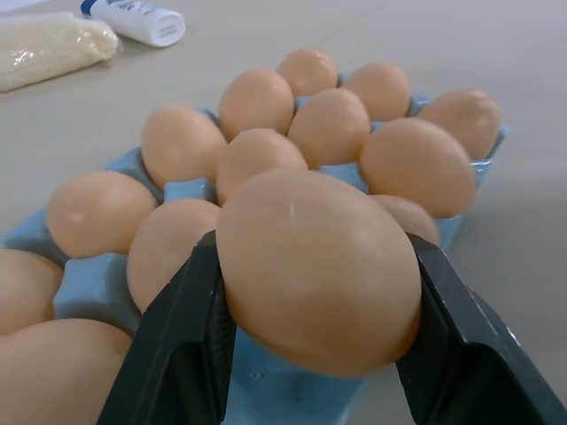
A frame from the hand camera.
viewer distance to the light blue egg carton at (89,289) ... 113 mm.
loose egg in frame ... Yes.
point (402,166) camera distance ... 137 mm.
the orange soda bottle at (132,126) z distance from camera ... Not visible.
